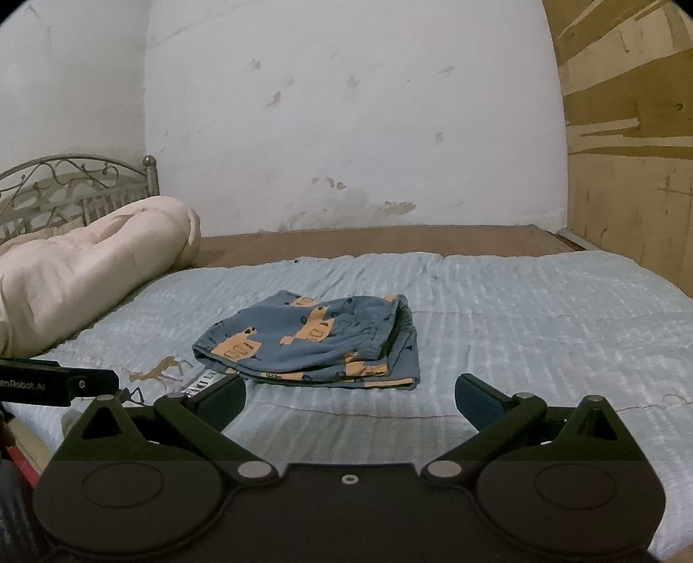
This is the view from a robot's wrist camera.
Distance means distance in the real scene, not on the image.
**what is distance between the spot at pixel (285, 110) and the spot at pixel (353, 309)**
Roughly 141.7 cm.

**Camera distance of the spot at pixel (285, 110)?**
Looks like 139.6 cm.

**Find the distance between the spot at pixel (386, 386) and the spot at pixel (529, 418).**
They're about 22.3 cm apart.

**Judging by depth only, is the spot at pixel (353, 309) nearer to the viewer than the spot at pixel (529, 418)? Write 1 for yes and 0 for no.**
0

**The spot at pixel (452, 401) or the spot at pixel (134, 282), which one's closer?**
The spot at pixel (452, 401) sits closer.

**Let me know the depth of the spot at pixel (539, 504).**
4.0 cm or so.

